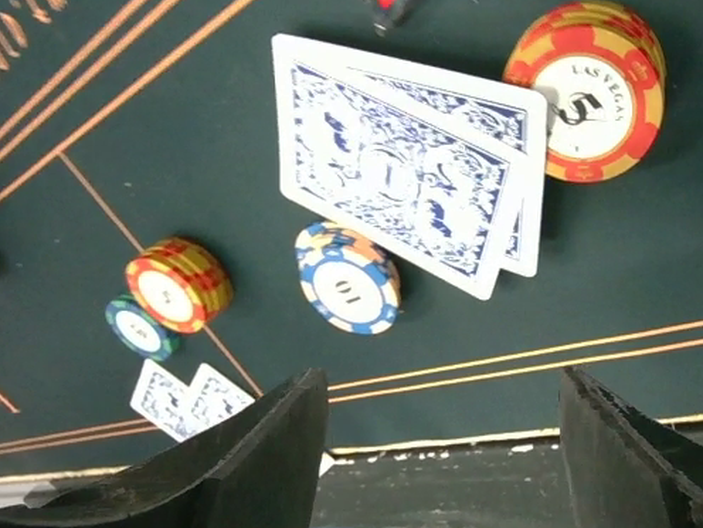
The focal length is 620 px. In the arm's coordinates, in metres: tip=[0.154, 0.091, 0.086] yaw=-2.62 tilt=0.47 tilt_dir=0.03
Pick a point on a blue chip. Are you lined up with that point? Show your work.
Blue chip: at (350, 283)
Going straight down, the gripper lands at: (532, 266)
Gap right in the picture: about -0.063 m
Gap up in the picture: about -0.016 m
Picture right, in the arm's axes = (cos(yaw), sin(yaw)) = (cos(-2.62), sin(-2.62)) = (-0.867, -0.498)
Picture up, in the arm's axes = (-sin(yaw), cos(yaw)) = (0.498, -0.867)
Move = gap right * picture right + gap up * picture up = -0.063 * (-0.867, -0.498) + (-0.016) * (0.498, -0.867) = (0.047, 0.045) m
Target = tip + move = (0.154, 0.091) + (0.047, 0.045) = (0.201, 0.136) m
Distance to move = sqrt(0.047^2 + 0.045^2) = 0.065 m
Lined up (within 0.02 m)? 0.065 >= 0.02, so no
